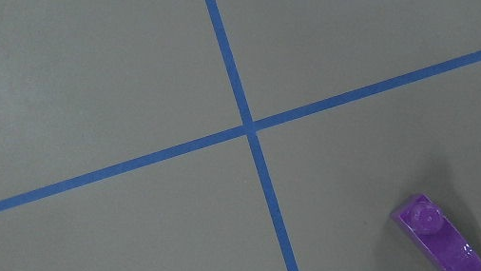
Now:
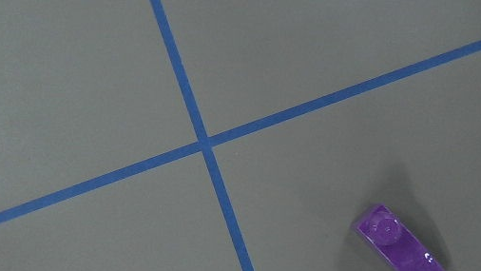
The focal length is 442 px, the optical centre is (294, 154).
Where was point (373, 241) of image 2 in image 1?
[413, 231]
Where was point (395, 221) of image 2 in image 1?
[438, 211]
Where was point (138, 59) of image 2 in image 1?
[188, 43]
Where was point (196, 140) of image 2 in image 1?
[241, 123]
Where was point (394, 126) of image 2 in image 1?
[438, 118]
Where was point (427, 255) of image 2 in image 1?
[466, 246]
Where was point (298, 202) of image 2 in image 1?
[338, 188]
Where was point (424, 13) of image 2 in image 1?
[472, 7]
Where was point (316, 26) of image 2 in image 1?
[363, 16]
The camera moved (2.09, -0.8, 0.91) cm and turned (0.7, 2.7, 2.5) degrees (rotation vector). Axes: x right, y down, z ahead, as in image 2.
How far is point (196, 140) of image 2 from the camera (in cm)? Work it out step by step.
In image 1: (241, 123)
Lens distortion: small
Without the rotation = (241, 123) rotated by (-0.7, -2.7, -2.5) degrees = (219, 131)
Parallax in x = 219 - 196 = 23 px
Pixels from centre = 219 - 294 = -75 px
Depth = (focal length · move right - pixels from centre · move ahead) / parallax = (442 · 2.09 - (-75) · 0.91) / 23 = (923.78 - (-68.25)) / 23 = 992.03 / 23 = 43.1 cm
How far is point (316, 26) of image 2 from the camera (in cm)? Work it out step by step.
In image 1: (363, 16)
Lens distortion: small
Without the rotation = (363, 16) rotated by (-0.7, -2.7, -2.5) degrees = (336, 20)
Parallax in x = 336 - 316 = 20 px
Pixels from centre = 336 - 294 = 42 px
Depth = (focal length · move right - pixels from centre · move ahead) / parallax = (442 · 2.09 - 42 · 0.91) / 20 = (923.78 - 38.22) / 20 = 885.56 / 20 = 44.3 cm
